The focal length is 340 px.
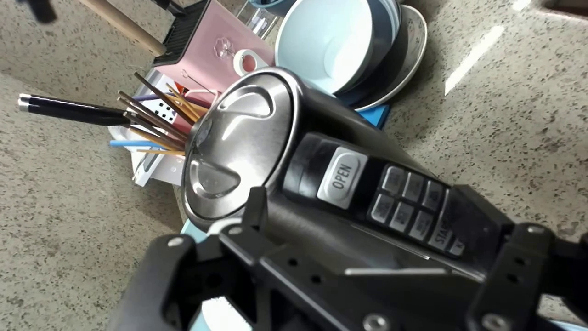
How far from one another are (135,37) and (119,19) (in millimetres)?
24

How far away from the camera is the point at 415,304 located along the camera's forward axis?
0.279 ft

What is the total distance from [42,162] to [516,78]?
0.682m

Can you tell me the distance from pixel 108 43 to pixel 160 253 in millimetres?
794

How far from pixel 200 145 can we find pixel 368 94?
266 millimetres

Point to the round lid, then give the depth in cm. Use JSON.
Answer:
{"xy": [244, 142], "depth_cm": 20.7}

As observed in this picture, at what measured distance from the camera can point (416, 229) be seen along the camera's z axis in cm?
16.2

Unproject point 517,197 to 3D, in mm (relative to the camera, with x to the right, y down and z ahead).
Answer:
(209, 30, 319)

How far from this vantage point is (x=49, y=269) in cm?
41.1

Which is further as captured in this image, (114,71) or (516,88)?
(114,71)

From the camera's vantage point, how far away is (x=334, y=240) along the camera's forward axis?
0.170 metres

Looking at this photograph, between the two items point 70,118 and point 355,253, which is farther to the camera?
point 70,118

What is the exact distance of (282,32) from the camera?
46.6 centimetres

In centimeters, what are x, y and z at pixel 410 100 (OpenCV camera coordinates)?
(15.0, -8.6, 44.1)

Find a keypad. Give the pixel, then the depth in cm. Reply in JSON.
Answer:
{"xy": [406, 202], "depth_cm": 16.3}

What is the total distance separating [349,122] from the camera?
208 mm

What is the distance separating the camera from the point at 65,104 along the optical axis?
412 mm

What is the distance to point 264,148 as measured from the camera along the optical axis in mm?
192

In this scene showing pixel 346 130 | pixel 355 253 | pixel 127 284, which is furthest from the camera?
pixel 127 284
